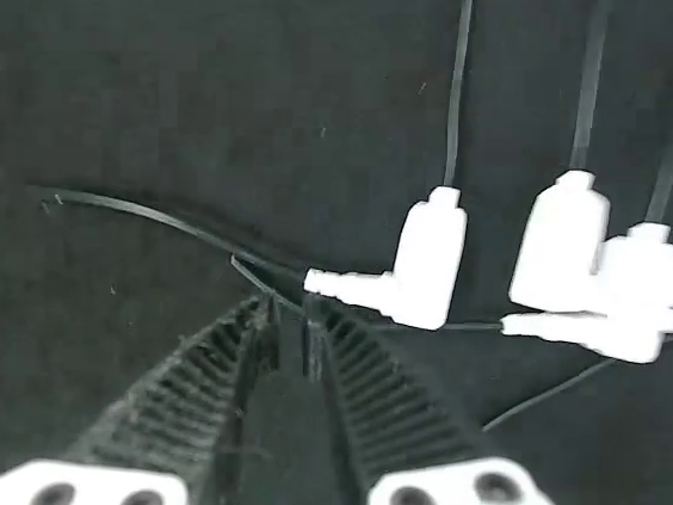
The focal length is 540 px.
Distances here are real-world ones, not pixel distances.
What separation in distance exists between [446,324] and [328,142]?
10.0cm

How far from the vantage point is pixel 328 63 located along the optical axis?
23.5cm

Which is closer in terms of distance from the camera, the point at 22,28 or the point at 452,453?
the point at 452,453

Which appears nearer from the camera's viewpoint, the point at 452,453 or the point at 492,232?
the point at 452,453

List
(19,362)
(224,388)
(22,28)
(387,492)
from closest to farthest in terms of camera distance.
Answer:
(387,492) → (224,388) → (22,28) → (19,362)

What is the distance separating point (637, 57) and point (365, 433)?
0.23m

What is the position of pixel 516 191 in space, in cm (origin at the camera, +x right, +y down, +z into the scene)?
(8.1, -2.7, 24.6)

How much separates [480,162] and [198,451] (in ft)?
0.64

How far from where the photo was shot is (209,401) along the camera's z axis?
0.305ft

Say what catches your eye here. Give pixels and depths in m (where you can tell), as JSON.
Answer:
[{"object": "white L-shaped plug", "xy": [430, 268], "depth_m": 0.226}, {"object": "thin black wire", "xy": [153, 215]}]

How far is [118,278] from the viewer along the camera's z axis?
9.72 inches

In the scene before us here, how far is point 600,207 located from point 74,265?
235 millimetres

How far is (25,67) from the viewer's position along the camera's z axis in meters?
0.23

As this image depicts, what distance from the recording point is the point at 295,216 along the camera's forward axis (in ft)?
0.80

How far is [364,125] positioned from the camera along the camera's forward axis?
0.24 meters

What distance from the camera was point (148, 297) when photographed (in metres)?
0.25

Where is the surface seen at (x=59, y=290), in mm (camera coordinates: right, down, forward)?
(-127, 17, 247)

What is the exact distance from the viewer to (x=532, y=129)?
0.24m
